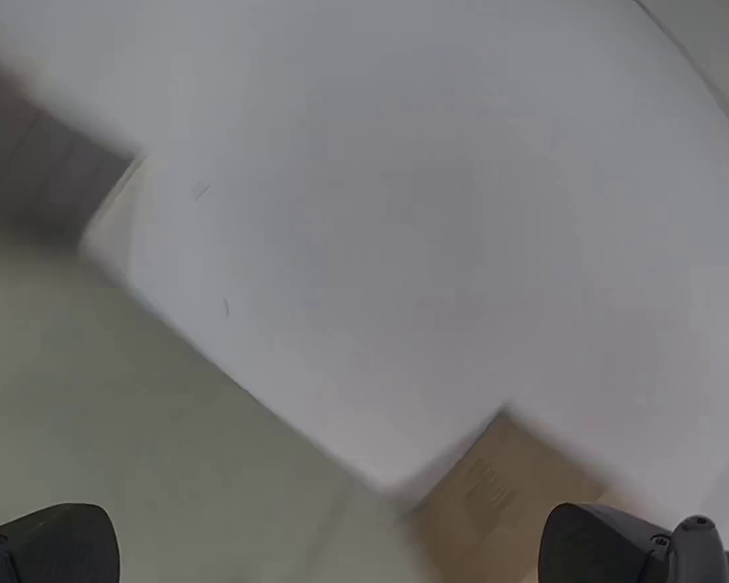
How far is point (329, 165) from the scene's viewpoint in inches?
46.15

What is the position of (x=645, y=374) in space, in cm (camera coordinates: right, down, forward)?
(116.0, 30.2, 125.4)

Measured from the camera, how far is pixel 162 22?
43.99 inches

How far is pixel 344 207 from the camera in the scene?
1.18m

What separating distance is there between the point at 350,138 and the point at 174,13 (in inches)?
36.56

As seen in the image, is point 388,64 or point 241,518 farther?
point 388,64

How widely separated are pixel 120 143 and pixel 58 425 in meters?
1.08

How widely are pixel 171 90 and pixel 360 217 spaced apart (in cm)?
83.5

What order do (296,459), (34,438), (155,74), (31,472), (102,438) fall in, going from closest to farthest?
(31,472)
(34,438)
(102,438)
(296,459)
(155,74)

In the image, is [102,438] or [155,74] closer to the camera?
[102,438]

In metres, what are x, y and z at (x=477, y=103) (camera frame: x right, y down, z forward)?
(0.406, -0.668, 1.211)

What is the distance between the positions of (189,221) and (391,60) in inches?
35.08

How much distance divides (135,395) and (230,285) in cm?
52.9

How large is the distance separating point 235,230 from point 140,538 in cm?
94.6

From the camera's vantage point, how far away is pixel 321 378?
3.840 ft

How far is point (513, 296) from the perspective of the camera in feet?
3.99

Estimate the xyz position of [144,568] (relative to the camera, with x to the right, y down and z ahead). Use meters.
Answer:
(-0.274, 0.348, 0.332)

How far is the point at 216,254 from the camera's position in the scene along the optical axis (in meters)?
1.15

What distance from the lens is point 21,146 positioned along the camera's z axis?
25.12 inches

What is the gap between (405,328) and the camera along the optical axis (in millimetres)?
1190

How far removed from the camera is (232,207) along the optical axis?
1.15 m

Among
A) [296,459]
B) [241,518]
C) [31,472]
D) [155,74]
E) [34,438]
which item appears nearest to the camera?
[31,472]

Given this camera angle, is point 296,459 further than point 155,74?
No
